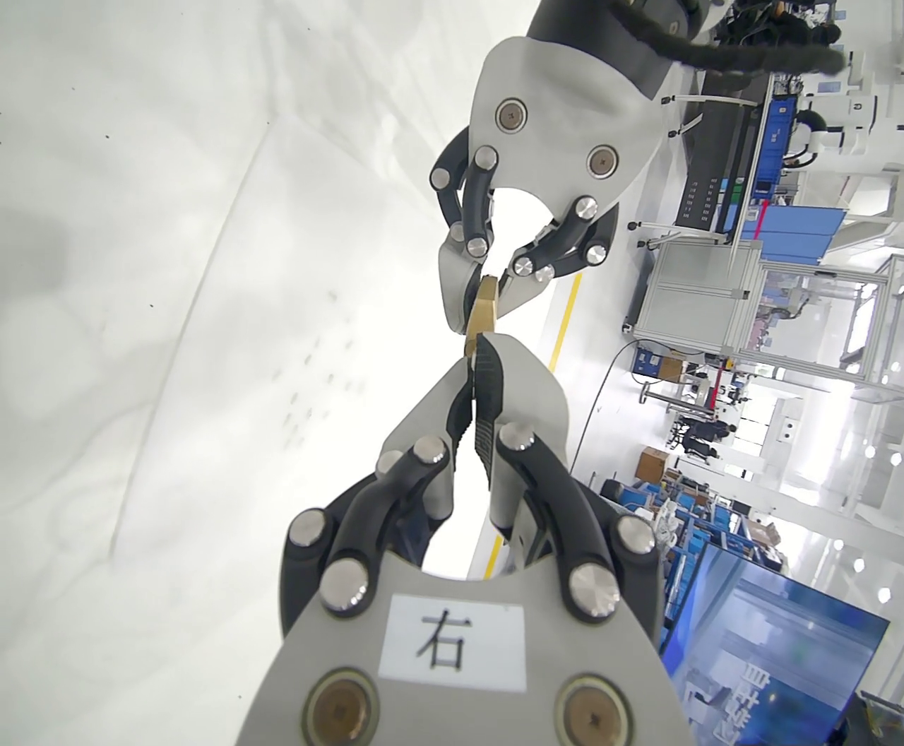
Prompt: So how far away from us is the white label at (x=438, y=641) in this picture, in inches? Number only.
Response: 2.0

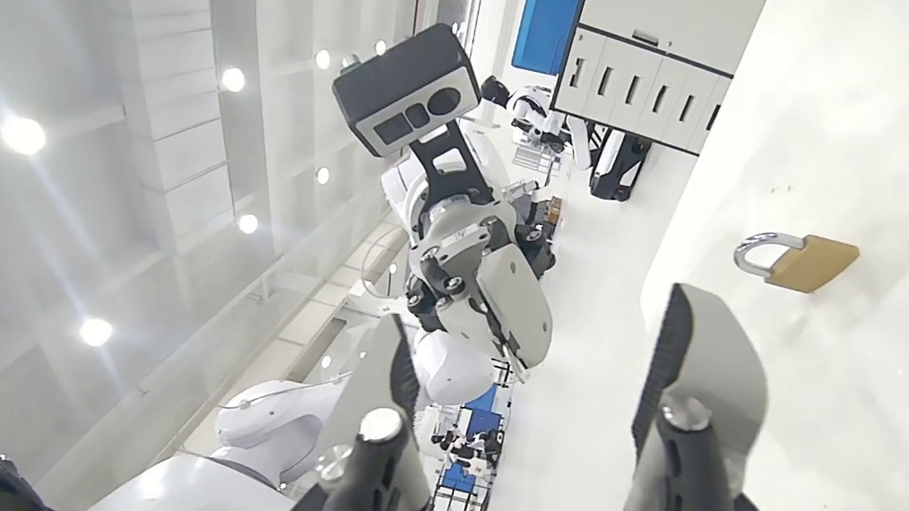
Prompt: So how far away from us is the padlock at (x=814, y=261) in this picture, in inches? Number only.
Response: 10.0

